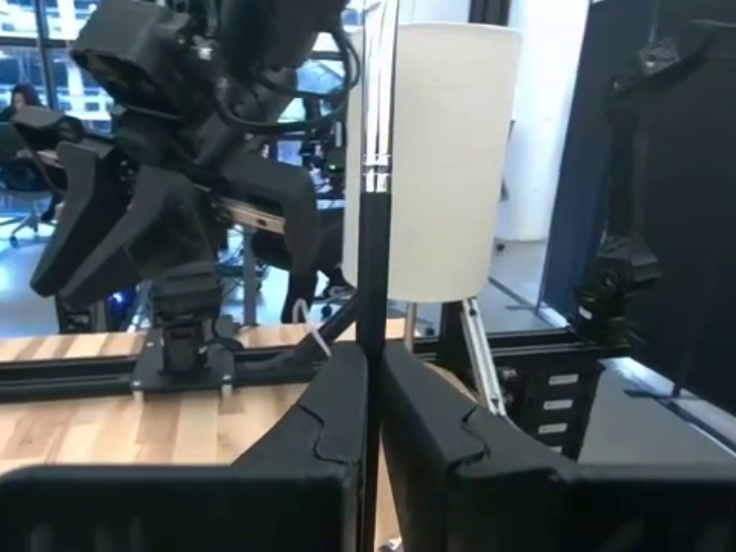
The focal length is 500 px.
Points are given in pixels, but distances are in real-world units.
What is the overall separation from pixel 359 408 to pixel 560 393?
771 mm

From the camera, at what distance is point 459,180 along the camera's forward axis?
0.462 m

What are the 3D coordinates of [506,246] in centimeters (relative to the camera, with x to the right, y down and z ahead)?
(116.7, -25.2, 432.6)

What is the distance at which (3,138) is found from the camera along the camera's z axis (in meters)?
3.328

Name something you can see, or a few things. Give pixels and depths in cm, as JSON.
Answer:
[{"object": "thin brush", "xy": [374, 230], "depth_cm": 10.1}]

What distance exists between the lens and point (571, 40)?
11.436 feet

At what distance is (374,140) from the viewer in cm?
9.8

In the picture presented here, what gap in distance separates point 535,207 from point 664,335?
68.95 inches

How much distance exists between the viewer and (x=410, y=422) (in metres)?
0.077

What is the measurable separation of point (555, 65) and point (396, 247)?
3.666 meters

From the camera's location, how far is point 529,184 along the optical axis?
396.1 centimetres

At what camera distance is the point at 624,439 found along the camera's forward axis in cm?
205.8

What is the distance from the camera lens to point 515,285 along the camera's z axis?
140.19 inches

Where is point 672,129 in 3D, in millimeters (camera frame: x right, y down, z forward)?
(1316, -635, 2259)

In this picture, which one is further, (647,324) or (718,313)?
(647,324)

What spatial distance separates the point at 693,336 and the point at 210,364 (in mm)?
2289

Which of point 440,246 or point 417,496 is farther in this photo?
point 440,246

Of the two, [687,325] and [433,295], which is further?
[687,325]
